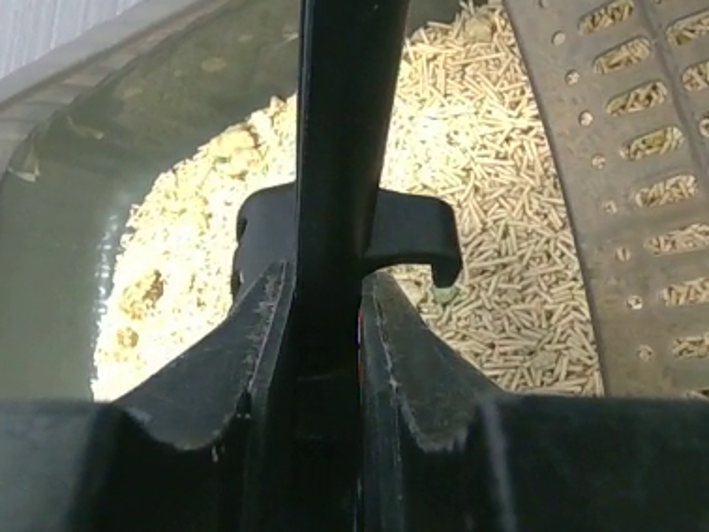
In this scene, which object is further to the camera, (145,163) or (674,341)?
(145,163)

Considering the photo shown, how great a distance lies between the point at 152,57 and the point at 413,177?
0.098m

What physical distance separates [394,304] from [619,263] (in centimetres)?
5.7

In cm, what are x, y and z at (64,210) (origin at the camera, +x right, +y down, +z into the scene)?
(-14.0, -2.7, 34.9)

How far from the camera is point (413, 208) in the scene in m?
0.124

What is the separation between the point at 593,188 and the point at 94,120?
0.235 meters

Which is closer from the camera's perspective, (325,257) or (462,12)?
(325,257)

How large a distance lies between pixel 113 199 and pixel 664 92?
0.925 feet

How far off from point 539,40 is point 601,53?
16 millimetres

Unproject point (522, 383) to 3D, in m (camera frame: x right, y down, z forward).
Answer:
(0.048, 0.033, 0.217)

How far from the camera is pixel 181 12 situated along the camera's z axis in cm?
21.5

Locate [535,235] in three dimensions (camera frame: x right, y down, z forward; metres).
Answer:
(0.054, -0.010, 0.221)

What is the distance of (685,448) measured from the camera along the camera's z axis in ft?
0.112

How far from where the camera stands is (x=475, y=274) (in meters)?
0.229

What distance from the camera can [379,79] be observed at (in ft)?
0.289

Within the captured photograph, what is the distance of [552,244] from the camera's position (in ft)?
0.714

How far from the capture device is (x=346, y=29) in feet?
0.267

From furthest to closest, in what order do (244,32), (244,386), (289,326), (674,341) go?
(244,32) > (674,341) > (289,326) > (244,386)

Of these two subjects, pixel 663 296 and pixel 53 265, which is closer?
pixel 663 296

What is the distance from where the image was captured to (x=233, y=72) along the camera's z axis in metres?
0.281

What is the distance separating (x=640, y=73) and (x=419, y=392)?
97mm

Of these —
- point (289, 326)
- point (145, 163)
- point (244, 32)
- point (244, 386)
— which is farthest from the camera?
point (145, 163)

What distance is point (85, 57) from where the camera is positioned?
9.27 inches
